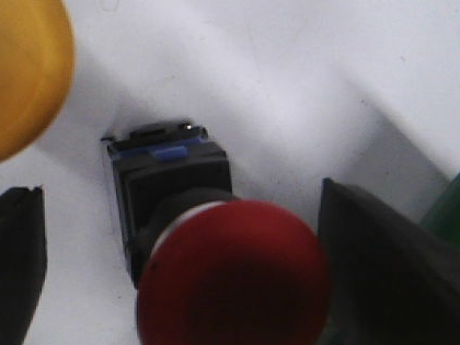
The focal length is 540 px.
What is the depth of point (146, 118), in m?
0.169
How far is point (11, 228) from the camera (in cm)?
10.0
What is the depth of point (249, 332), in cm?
10.2
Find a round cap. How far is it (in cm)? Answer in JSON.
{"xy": [233, 287], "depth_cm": 10.0}
